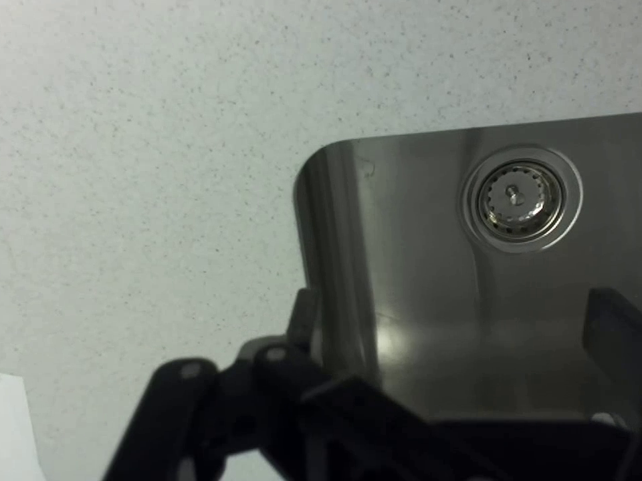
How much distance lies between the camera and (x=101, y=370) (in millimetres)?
451

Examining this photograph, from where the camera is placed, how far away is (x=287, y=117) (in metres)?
0.337

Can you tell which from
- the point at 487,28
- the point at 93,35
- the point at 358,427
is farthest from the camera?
the point at 93,35

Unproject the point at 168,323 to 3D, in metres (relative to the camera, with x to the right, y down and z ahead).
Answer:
(-0.127, 0.069, 0.420)

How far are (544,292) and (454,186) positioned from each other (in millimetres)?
158

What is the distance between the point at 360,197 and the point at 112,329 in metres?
0.260

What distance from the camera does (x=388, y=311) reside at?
55.2cm

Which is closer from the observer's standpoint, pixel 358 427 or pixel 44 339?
pixel 358 427

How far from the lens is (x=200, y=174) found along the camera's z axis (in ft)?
1.195

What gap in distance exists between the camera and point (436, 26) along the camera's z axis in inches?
11.74

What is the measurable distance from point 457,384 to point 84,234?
391mm

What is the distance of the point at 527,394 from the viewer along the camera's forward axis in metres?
0.492

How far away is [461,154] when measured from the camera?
0.482 meters

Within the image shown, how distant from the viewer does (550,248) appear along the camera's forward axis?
503mm

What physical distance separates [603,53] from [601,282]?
297 millimetres

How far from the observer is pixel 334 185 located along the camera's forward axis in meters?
0.481

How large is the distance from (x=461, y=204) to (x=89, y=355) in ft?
1.248

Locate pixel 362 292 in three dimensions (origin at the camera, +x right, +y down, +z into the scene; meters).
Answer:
(0.046, 0.058, 0.538)

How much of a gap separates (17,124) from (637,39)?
0.422m

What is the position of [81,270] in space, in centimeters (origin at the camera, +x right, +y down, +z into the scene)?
(-19.4, 2.4, 41.5)

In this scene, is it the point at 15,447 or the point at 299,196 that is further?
the point at 15,447

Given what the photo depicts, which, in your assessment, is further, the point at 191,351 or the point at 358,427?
the point at 191,351

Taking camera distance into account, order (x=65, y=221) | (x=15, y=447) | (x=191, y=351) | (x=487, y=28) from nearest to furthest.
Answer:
(x=487, y=28), (x=65, y=221), (x=191, y=351), (x=15, y=447)
